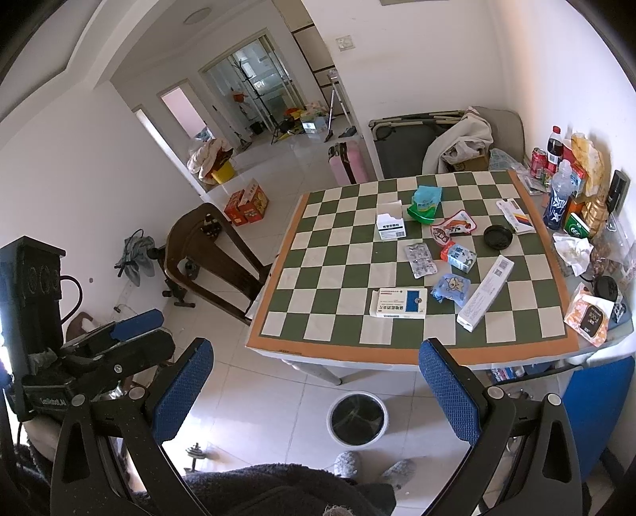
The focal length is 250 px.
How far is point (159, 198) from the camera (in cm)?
230.7
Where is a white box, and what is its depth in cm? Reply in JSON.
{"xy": [389, 219], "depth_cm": 67.8}
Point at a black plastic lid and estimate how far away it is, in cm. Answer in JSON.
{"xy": [497, 237], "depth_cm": 56.1}
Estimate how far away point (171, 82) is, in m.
2.948
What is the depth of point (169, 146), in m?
3.156
